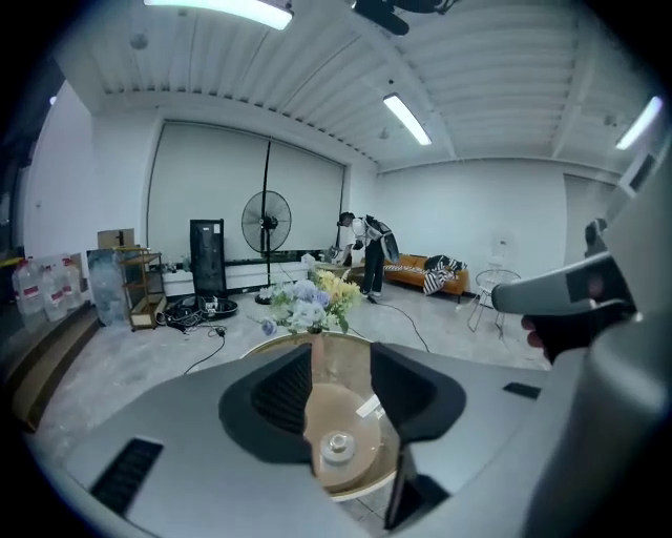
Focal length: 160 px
Checking: how far is the surface at column 317, row 210 from the surface at column 253, row 293? Report lengths in centimetres.
191 centimetres
Could you figure out which of the surface at column 339, row 243 and the surface at column 317, row 210 is farther away?
The surface at column 339, row 243
Give the depth of the surface at column 253, row 293 relative to the camera. Report lengths in centimetres.
215 centimetres
What's farther from the viewpoint: the surface at column 260, row 202 or the surface at column 440, row 178?
The surface at column 440, row 178
Compute the depth of the surface at column 207, row 208 in camera coordinates. Report lengths in centimetres.
175 centimetres
distance camera the surface at column 326, row 335
Report lengths in centimetres.
66 centimetres
